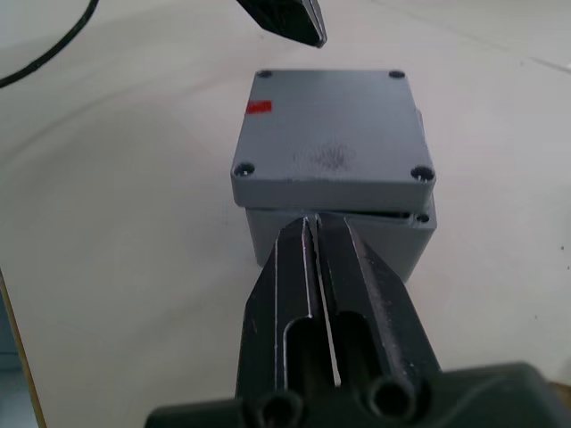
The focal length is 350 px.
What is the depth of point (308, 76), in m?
0.146
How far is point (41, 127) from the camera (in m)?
0.202
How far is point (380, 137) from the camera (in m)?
0.118
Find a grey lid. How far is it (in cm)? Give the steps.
Pixel: (332, 140)
Opposite edges: (238, 140), (425, 140)
Size in pixels = 425 - 238 = 187 px
Physical size ≈ 6.2 cm
Distance from the camera = focal length * physical size / size in pixels = 350 * 6.2 / 187 = 11.6 cm
